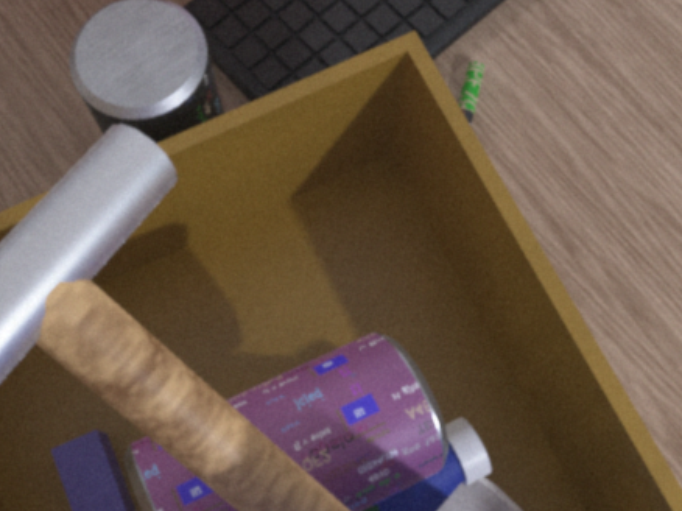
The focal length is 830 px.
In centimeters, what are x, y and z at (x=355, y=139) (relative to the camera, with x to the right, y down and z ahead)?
(0.8, -6.4, 46.7)

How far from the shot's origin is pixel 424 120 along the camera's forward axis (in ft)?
1.39

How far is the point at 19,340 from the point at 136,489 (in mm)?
103

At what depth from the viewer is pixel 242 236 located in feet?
1.62

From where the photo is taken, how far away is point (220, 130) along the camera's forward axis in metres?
0.39

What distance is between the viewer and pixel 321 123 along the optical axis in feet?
1.41

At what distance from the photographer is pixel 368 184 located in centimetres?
50.6

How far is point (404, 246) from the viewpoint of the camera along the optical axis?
1.622 ft

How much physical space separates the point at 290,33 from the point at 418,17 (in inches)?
3.14

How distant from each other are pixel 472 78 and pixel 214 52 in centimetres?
16.0

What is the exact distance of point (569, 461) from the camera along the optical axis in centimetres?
44.1

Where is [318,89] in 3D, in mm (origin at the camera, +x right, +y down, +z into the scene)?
(-11, -78, 394)

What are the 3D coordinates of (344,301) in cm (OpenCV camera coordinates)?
(0.2, 2.7, 48.4)

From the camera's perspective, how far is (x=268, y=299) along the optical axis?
1.586ft

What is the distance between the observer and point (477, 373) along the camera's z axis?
472 millimetres
